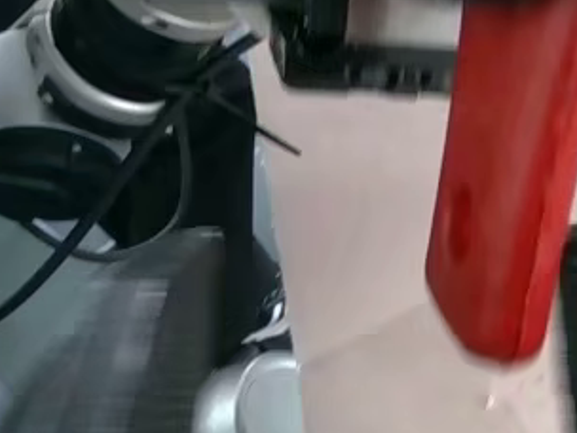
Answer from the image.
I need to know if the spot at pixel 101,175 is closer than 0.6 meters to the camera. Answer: yes
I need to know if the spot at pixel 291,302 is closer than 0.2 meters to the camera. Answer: no
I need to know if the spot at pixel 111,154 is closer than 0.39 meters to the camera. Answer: yes
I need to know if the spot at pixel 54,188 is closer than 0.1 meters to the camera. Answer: no
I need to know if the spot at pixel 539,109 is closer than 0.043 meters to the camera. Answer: no
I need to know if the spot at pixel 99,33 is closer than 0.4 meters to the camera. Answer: yes
